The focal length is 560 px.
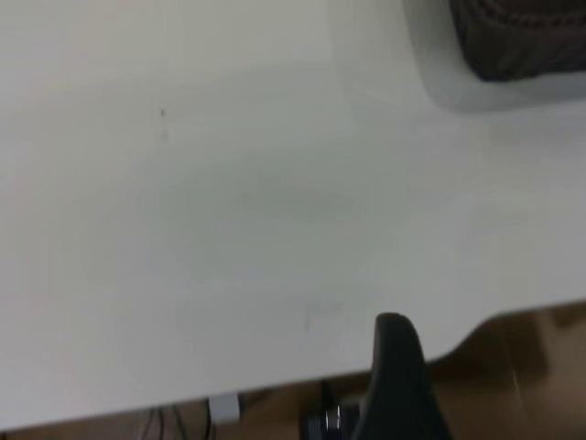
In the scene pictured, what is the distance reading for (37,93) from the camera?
489 mm

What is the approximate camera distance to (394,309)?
0.424 m

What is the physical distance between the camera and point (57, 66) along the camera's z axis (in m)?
0.496

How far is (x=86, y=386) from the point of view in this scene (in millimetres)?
413

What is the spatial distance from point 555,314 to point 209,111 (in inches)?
12.66

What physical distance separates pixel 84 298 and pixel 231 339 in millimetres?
118

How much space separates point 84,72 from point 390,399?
473 mm

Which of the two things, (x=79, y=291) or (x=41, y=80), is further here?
(x=41, y=80)

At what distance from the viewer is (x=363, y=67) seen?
1.602 feet

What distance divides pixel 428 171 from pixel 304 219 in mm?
108

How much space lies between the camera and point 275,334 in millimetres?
421

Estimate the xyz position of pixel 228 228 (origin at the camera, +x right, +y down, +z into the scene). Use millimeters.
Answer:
(-57, 2, 448)

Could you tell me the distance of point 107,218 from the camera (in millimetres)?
453

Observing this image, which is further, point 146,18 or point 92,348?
point 146,18

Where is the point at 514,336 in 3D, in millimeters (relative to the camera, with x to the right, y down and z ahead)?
(174, 89, 458)

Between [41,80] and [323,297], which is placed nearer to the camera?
[323,297]

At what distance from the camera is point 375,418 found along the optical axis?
0.286ft

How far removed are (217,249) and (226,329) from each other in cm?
6.3

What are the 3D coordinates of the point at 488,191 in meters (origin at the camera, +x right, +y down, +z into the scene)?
(0.151, -0.028, 0.451)

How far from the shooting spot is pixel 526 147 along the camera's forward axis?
1.514 ft

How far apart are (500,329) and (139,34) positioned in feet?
1.292
